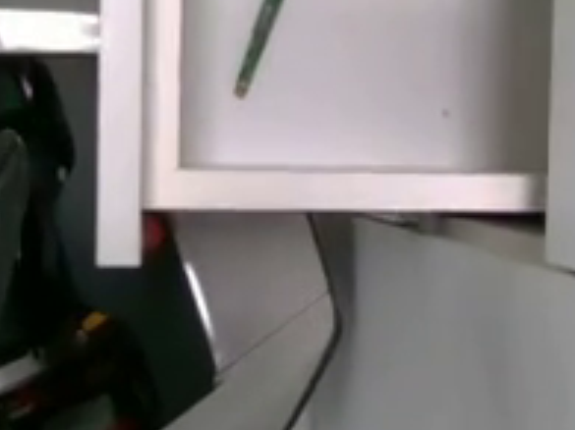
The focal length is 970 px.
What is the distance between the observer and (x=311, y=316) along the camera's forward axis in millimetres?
779

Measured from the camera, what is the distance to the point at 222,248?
774 millimetres

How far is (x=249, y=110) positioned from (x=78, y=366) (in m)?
0.357

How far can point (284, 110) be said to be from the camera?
0.584 metres

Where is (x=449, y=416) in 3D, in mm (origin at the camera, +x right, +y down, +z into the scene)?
(100, 126, 595)

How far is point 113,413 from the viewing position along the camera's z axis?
0.825 meters

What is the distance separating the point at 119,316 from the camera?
0.788 metres

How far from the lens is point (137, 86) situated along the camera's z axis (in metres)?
0.433

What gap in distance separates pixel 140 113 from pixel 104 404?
459 millimetres

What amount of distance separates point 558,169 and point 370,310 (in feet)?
1.145

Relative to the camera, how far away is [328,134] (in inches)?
23.12

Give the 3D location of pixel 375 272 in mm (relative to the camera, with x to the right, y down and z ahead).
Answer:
(68, 46, 756)

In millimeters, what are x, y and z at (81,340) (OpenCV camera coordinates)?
(-178, 108, 832)

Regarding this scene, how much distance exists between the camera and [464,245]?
22.68 inches

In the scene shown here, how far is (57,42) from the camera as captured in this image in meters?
0.726

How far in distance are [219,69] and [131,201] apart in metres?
0.169

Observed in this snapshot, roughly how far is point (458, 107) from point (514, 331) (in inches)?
6.03

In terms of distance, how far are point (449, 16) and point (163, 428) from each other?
1.314 ft
